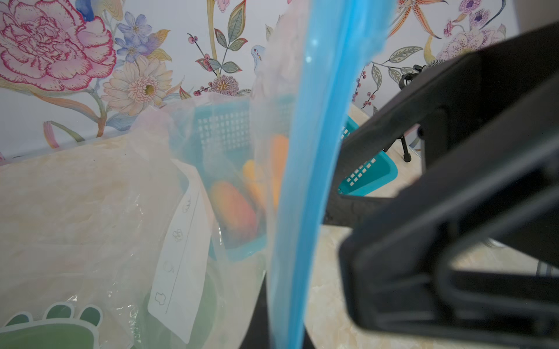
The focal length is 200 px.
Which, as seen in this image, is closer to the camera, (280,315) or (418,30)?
(280,315)

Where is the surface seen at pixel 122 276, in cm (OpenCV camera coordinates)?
(-21.5, 13.9, 27.2)

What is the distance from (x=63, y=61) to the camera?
31.6cm

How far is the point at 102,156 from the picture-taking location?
1.227 feet

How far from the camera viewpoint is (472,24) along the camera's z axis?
468 mm

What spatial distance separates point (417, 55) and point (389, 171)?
433 mm

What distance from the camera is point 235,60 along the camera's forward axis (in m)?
0.495

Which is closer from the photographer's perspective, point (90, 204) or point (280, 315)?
point (280, 315)

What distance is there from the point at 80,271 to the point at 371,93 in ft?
2.779

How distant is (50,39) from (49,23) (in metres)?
0.021

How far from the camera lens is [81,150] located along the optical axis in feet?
1.228

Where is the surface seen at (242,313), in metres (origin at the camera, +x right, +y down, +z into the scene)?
(-0.048, 0.187, 0.273)

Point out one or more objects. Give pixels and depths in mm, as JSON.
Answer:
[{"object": "zip-top bag", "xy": [90, 211], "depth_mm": 314}]

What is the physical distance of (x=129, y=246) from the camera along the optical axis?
29.5 centimetres

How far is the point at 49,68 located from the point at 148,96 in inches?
5.55

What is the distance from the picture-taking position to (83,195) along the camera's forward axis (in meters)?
0.326

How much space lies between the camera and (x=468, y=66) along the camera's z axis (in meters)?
0.071
